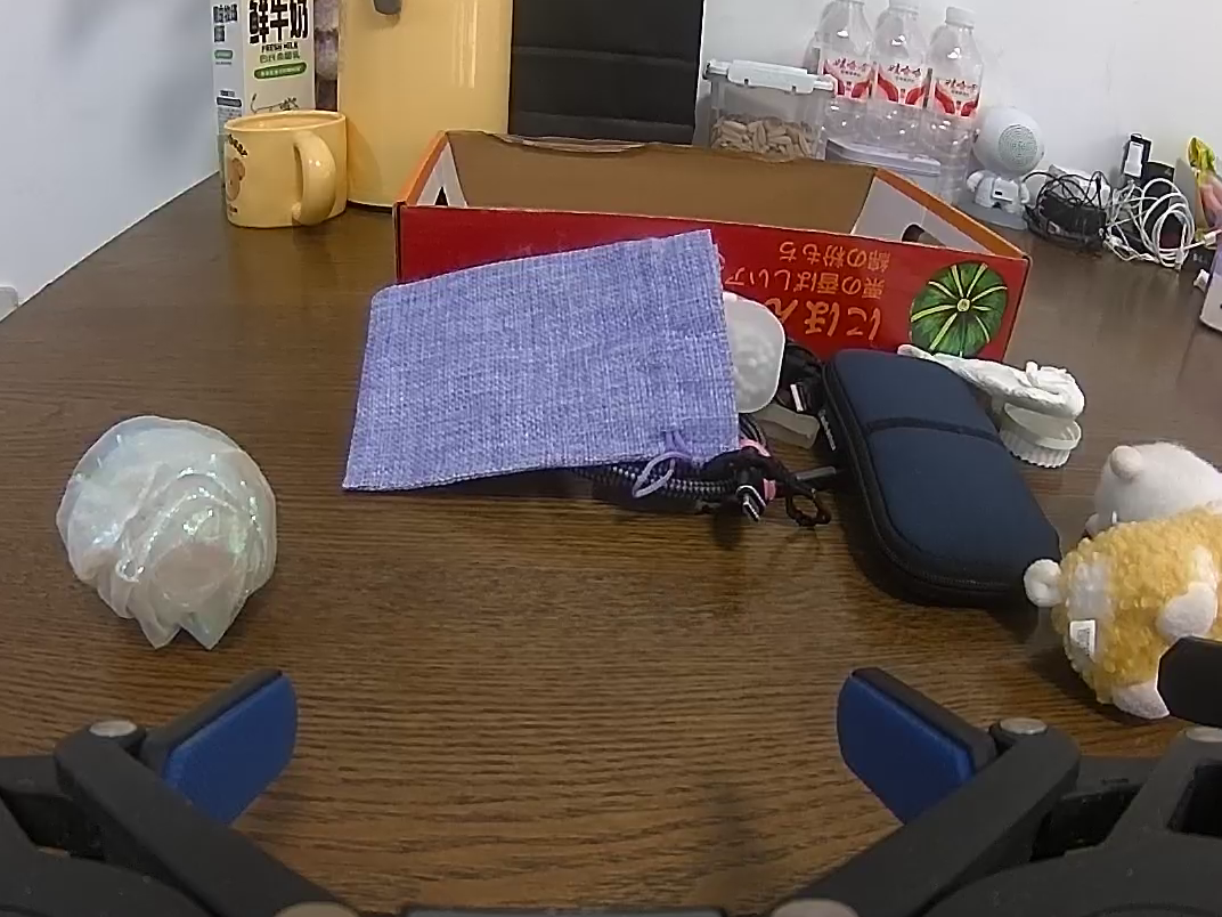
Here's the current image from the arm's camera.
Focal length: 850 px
[request] Which direction, right or left from the camera's perspective, does the yellow mug travel if someone pushes it directly away from the purple woven drawstring pouch?
[reply] Left
[request] Should a rope on the yellow mug be pulled leftwards to centre it in the frame?
[reply] No
[request] With one ping from a sonar on the camera, would it pick up the echo off the purple woven drawstring pouch after the one off the yellow mug?
[reply] No
[request] Which half of a non-mirrored copy of this photo contains the part of the red cardboard box seen at column 844, row 278, right or left?
[reply] Right
[request] If they were matching objects, which would take up more pixels in this wrist-camera shot, the purple woven drawstring pouch or the yellow mug?
[reply] The purple woven drawstring pouch
